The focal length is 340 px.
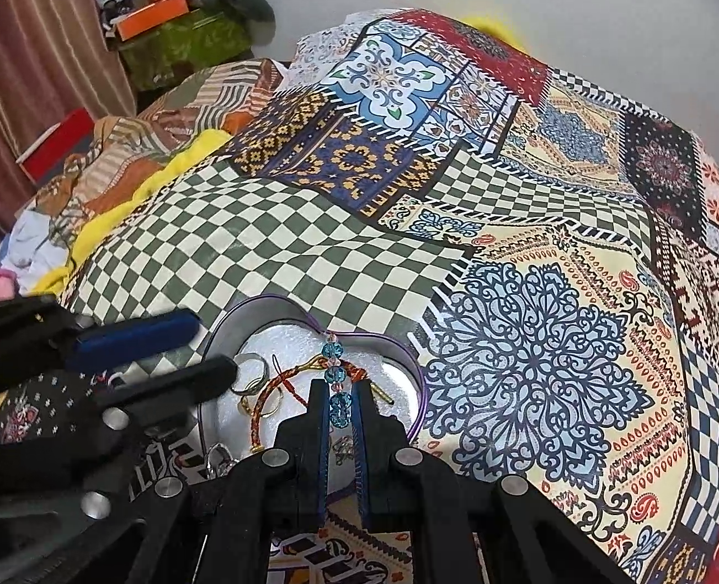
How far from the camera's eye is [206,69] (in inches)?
30.59

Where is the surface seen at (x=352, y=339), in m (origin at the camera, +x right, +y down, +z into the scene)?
(-0.003, 0.021, 0.152)

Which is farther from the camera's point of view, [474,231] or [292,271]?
[474,231]

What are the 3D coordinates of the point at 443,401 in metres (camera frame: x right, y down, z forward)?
(0.041, 0.051, 0.154)

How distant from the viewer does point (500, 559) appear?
52 millimetres

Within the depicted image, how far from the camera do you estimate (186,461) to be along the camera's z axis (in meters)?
0.15

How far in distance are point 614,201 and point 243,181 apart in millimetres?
344

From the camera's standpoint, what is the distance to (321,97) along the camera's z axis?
300mm

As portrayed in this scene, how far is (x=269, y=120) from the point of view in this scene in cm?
34.7

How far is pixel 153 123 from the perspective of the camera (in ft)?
2.25

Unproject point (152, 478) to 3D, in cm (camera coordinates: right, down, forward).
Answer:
(-11.0, 10.0, 13.8)

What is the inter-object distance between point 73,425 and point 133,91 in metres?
1.80

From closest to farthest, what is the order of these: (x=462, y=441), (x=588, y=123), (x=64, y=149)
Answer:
(x=462, y=441) < (x=588, y=123) < (x=64, y=149)

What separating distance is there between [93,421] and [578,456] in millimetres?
186

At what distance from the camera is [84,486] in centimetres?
5.3

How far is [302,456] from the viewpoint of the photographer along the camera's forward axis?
0.08 m

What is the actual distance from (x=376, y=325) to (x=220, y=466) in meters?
0.10

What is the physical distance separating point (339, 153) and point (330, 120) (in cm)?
4.1

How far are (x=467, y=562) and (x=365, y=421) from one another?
5.3cm

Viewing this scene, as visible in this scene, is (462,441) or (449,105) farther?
(449,105)

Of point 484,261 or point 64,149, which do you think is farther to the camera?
point 64,149

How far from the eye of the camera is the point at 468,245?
0.22 m

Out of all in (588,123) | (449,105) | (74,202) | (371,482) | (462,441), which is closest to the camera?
(371,482)
